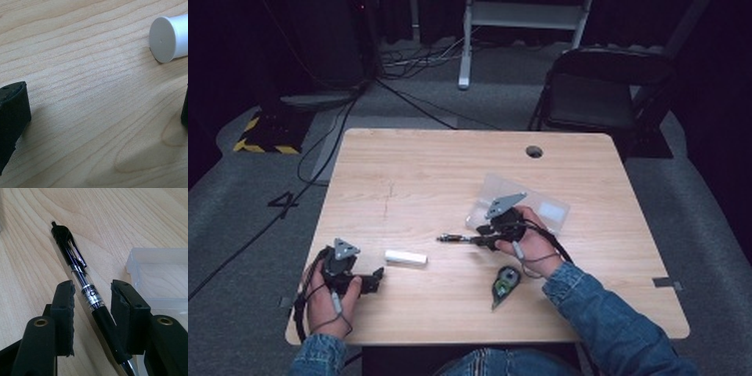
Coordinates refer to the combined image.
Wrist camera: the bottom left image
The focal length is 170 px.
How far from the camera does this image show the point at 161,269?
0.152 meters

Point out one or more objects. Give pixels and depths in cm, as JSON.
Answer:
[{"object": "black pen", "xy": [78, 266], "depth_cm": 14.2}]

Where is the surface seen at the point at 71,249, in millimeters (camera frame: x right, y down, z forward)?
(-21, -29, 149)

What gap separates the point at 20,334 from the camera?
12.0 centimetres

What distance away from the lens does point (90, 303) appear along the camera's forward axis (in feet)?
0.401

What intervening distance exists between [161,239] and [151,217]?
0.029 meters

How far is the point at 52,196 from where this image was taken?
184mm

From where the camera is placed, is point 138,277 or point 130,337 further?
point 138,277

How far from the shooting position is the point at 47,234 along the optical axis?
0.528 feet

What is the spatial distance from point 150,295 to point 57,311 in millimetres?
93

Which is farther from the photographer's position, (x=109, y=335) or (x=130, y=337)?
(x=109, y=335)

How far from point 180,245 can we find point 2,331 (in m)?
0.169

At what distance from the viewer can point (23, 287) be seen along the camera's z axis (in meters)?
0.136

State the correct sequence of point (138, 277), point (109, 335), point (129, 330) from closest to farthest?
point (129, 330), point (109, 335), point (138, 277)

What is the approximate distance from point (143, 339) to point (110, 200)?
15.9 centimetres

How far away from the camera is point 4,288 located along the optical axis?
0.134 meters

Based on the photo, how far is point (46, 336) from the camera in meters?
0.059

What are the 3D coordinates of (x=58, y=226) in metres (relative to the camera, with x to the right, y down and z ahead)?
(-0.034, -0.053, 0.159)
